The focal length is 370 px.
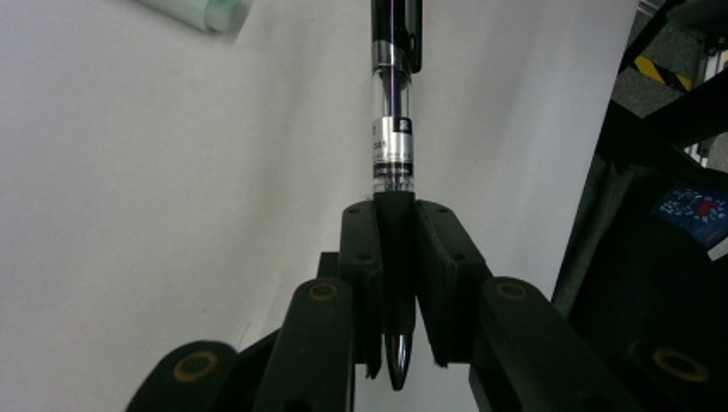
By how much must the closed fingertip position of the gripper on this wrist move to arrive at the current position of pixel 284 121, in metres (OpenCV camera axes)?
(-0.044, -0.044, 0.047)

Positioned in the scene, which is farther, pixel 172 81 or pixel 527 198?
pixel 527 198

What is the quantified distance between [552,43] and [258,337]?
0.20m

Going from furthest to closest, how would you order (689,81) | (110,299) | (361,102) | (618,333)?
1. (689,81)
2. (618,333)
3. (361,102)
4. (110,299)

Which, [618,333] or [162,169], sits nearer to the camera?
[162,169]

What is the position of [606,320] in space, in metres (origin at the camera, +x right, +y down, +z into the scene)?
(0.165, 0.077, 0.252)

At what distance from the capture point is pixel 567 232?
183mm

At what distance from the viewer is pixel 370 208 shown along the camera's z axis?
0.299 ft

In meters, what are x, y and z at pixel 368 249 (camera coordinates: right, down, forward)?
(0.001, 0.009, 0.074)

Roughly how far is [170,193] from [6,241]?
5.8 centimetres

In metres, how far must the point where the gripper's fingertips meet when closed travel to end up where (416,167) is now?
0.06

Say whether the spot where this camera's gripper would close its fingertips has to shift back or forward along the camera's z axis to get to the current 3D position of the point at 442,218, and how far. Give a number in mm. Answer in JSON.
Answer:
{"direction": "back", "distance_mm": 26}

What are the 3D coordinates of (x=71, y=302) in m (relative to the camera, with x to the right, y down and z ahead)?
(-0.109, 0.036, 0.138)

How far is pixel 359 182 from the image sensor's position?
0.16 metres

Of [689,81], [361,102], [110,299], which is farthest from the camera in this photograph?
[689,81]

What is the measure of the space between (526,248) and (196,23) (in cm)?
17.6

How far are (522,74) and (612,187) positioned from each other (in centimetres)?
16.7

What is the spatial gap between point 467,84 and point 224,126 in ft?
0.37

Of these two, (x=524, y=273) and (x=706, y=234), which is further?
(x=706, y=234)

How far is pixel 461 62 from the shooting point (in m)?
0.18

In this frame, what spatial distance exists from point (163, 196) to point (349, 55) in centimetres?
10.0

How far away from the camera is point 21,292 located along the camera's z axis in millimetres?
135

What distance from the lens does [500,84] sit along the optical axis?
183 millimetres

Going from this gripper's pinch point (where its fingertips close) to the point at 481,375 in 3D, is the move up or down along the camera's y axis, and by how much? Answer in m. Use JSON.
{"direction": "down", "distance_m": 0.024}

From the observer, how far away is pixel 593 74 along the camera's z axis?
0.20 metres

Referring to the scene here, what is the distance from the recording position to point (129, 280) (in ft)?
0.47

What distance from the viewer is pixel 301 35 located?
0.17 m
